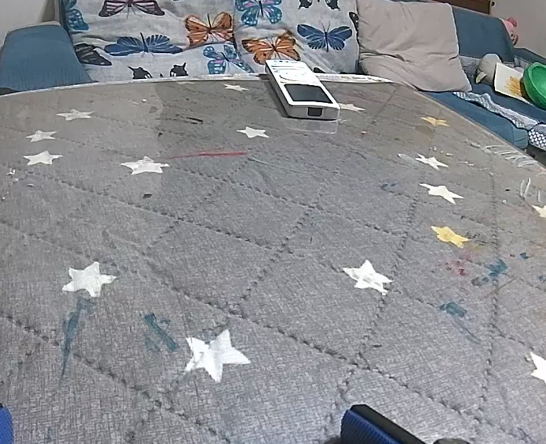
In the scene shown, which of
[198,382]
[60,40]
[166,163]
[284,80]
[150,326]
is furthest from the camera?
[60,40]

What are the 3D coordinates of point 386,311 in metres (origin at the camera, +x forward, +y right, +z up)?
(0.208, 0.049, -0.036)

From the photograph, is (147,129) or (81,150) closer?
(81,150)

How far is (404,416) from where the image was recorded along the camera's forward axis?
0.525ft

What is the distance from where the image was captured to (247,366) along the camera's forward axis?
0.171m

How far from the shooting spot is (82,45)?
1.528 metres

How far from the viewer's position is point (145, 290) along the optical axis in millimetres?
200

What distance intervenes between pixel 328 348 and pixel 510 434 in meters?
0.078

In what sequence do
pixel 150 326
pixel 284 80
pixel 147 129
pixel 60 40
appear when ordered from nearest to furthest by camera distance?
pixel 150 326
pixel 147 129
pixel 284 80
pixel 60 40

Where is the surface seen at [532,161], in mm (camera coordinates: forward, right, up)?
(425, 244, 62)

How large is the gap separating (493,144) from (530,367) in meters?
0.299

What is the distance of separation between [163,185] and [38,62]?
102.3 centimetres

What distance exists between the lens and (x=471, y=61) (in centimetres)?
233.6

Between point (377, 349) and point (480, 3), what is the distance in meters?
3.217

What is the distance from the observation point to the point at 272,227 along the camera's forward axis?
0.255 m

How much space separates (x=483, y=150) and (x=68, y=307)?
1.213 feet

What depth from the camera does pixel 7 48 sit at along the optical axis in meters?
1.216

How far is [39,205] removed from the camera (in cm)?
25.1

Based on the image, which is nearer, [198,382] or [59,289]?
[198,382]

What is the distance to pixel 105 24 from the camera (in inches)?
61.48

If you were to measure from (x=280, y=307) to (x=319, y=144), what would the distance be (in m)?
0.191

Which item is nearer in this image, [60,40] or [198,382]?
[198,382]

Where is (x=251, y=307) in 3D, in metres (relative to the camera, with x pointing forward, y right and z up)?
(0.199, -0.008, -0.034)
